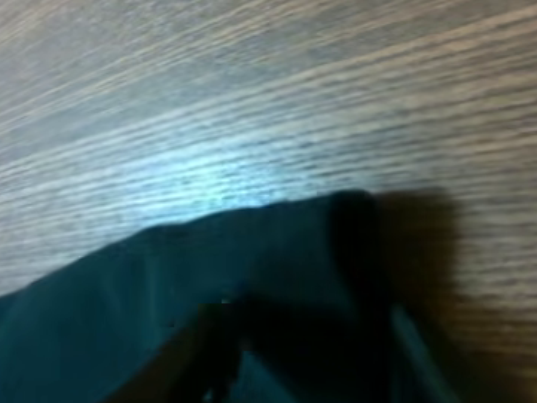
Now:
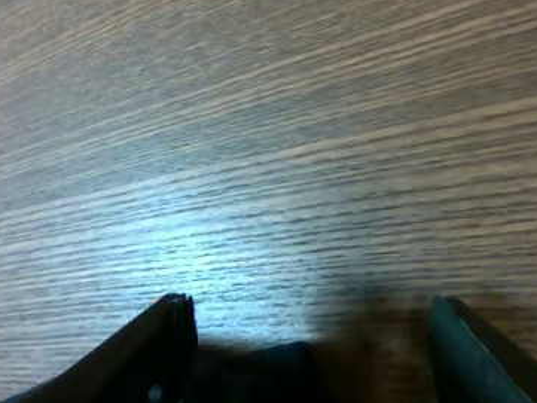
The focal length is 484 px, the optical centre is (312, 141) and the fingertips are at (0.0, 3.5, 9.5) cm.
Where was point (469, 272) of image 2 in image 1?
[480, 189]
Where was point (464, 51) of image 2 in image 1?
out of view
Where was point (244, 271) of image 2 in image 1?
[256, 198]
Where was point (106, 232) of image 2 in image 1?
[125, 167]
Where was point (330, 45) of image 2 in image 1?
out of view
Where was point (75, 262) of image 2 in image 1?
[98, 197]
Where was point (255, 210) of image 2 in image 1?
[265, 137]
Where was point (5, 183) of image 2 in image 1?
[32, 127]
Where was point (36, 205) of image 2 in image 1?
[61, 146]
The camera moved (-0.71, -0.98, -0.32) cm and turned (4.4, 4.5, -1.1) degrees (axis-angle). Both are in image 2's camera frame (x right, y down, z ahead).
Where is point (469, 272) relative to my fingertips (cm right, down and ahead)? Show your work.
Same point in image 1: (480, 189)
Lens distortion: small
Corrected for the turn = (480, 189) rotated by (-4.4, -4.5, 1.1) degrees = (439, 228)
Parallax in y = 228 - 272 = -44 px
Pixels from centre = 228 - 141 = 87 px
Depth = (focal length × move down - pixels from centre × move ahead) / parallax = (484 × (-0.98) - 87 × (-0.32)) / (-44) = (-474.32 - (-27.84)) / (-44) = -446.48 / (-44) = 10.1 cm
Right of the camera = (x - centre x) × depth / focal length = (469 - 312) × 10.1 / 484 = 3.3 cm
Down from the camera = (y - centre y) × depth / focal length = (272 - 141) × 10.1 / 484 = 2.7 cm
Offset = (right, down, depth) - fingertips = (3.3, 2.7, 10.1) - (0.0, 3.5, 9.5) = (3.3, -0.8, 0.6) cm
Between the fingers? maybe
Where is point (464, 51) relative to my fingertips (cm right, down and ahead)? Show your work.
Same point in image 1: out of view, so can't triangulate
Depth ≈ 11.1 cm
Right of the camera = (x - centre x) × depth / focal length = (464 - 312) × 11.1 / 484 = 3.5 cm
Down from the camera = (y - centre y) × depth / focal length = (51 - 141) × 11.1 / 484 = -2.1 cm
Offset = (right, down, depth) - fingertips = (3.5, -2.1, 11.1) - (0.0, 3.5, 9.5) = (3.5, -5.6, 1.6) cm
Between the fingers? no
